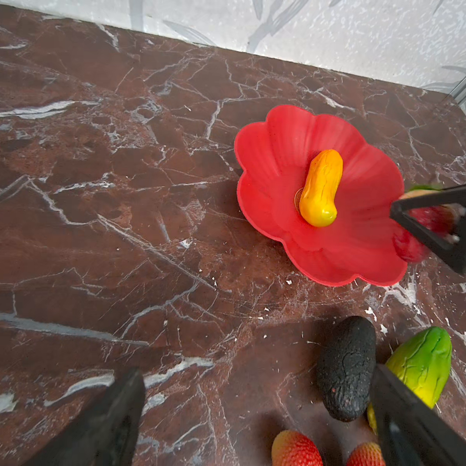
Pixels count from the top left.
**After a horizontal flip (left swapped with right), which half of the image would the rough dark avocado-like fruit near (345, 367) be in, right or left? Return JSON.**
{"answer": "left"}

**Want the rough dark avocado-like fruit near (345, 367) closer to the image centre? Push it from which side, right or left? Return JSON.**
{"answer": "right"}

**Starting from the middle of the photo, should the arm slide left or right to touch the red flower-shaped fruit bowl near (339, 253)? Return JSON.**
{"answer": "right"}

